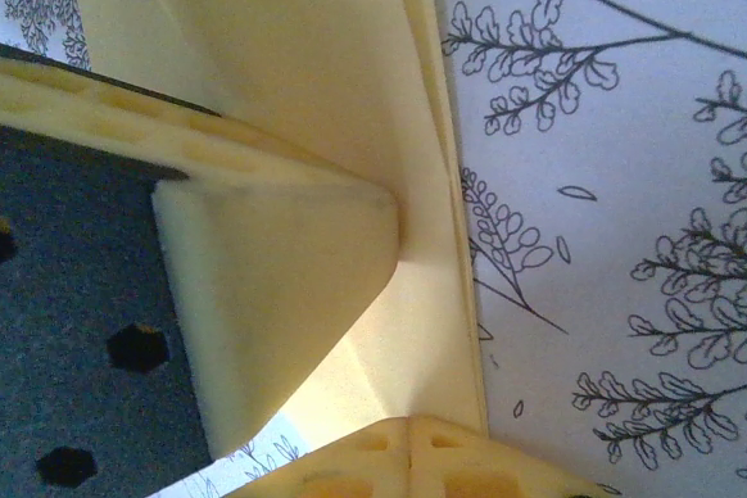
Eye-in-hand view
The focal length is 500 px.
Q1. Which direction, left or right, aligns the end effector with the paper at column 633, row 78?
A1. right

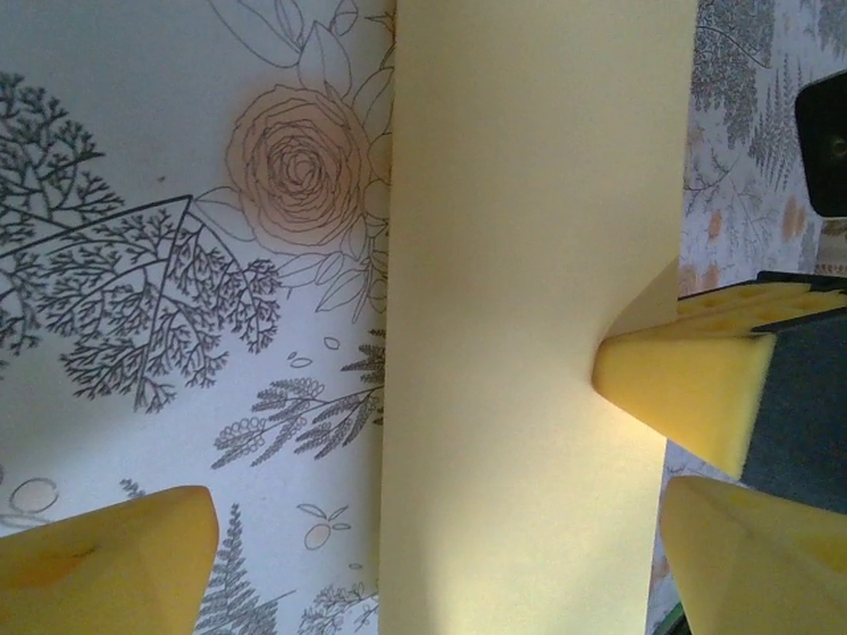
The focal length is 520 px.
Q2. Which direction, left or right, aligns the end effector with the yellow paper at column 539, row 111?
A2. right

